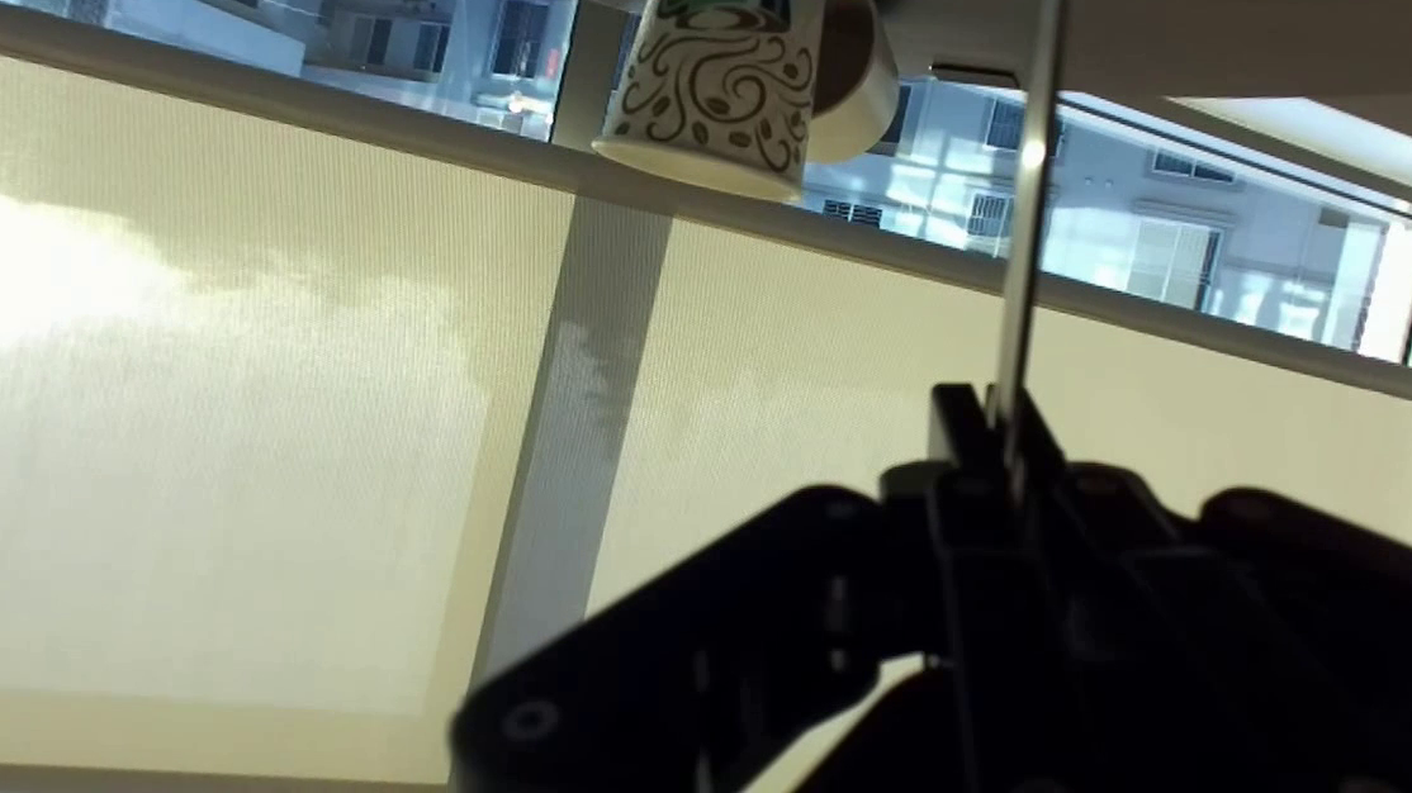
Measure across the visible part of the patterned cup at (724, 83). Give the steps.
True span ≈ 7.1 cm
Edge pixels: (625, 69), (813, 96)
Span in the image = √((813 - 625)² + (96 - 69)²) = 190 px
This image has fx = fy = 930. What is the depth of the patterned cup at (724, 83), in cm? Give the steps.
Distance = focal length × true span / span in the image = 930 × 7.1 / 190 = 34.8 cm
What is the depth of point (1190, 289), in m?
1.26
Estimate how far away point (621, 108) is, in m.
0.35
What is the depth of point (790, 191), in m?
0.36
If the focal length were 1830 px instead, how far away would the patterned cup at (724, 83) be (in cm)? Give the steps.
Distance = focal length × true span / span in the image = 1830 × 7.1 / 190 = 68.4 cm
